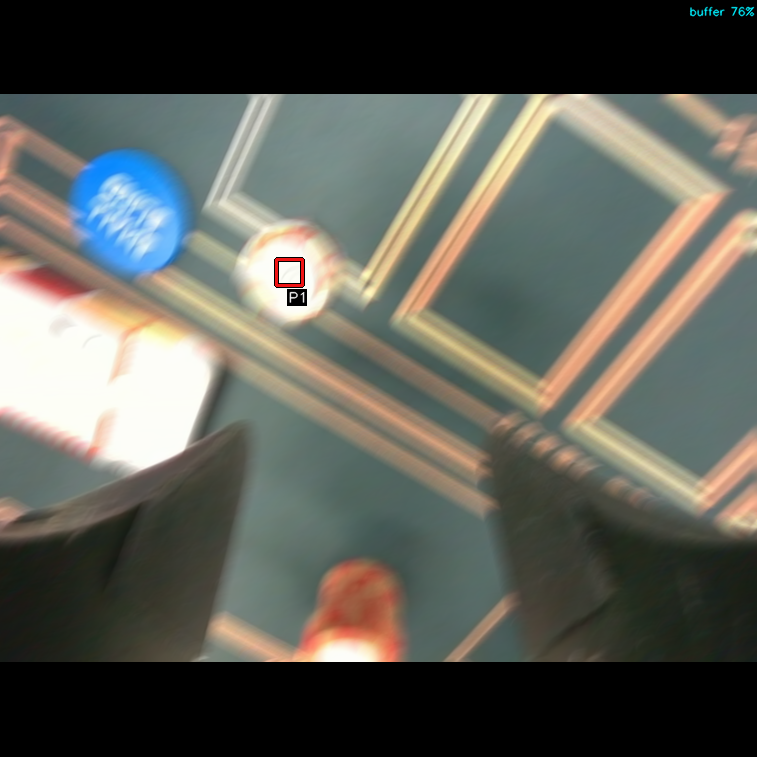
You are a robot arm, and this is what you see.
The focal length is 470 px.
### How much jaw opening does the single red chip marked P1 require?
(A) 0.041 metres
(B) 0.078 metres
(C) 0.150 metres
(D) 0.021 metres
(A)

